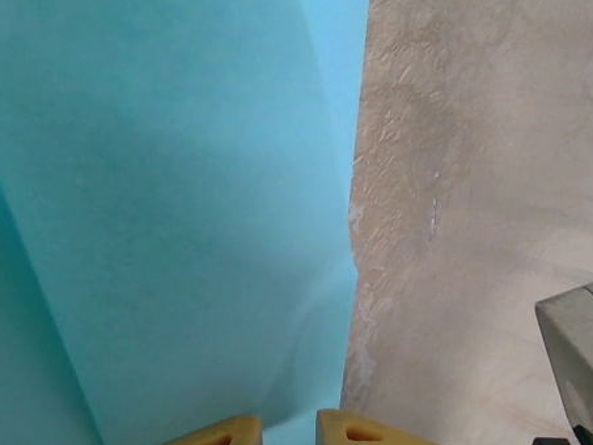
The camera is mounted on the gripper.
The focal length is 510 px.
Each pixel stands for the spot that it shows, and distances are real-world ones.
point (152, 419) → point (251, 418) length	1.8 cm.
point (152, 419) depth estimate	7.4 cm.
farther target (point (361, 101), point (132, 363))	Point (361, 101).
point (241, 73) observed depth	7.3 cm.
point (246, 440) depth value	7.7 cm.
